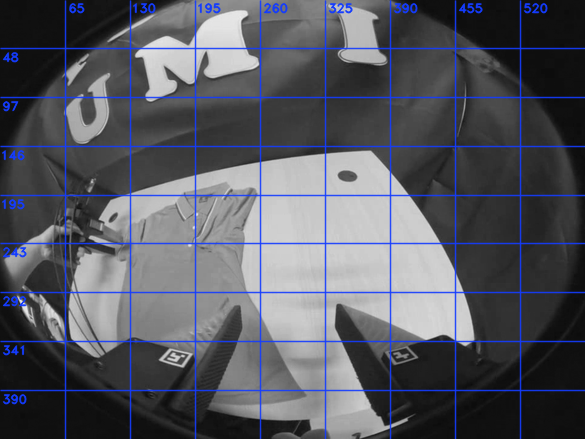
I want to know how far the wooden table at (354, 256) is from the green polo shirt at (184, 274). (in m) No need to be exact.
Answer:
0.34 m.
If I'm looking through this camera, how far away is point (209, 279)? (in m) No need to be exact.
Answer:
0.33 m.
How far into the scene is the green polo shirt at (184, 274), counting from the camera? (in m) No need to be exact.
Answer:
0.34 m.
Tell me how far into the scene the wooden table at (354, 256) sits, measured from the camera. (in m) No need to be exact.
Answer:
0.34 m.
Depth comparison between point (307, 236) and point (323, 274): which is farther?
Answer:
Point (307, 236).
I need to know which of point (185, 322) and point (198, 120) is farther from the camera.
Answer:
Point (198, 120).
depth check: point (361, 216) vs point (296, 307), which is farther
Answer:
Point (361, 216).
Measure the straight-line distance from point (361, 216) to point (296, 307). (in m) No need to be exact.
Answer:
0.26 m.
